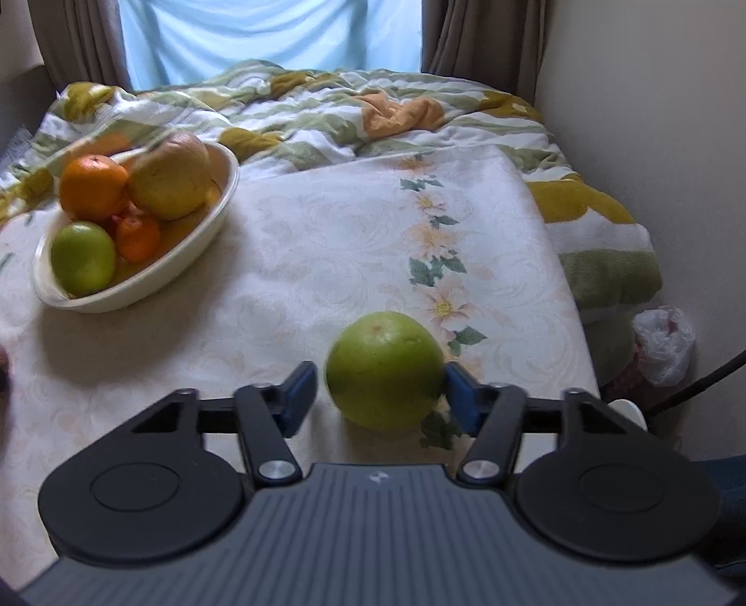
the round green fruit at [384, 365] breadth	0.043 m
the bowl at [154, 276]–the white plastic bag at [664, 333] distance	0.732 m
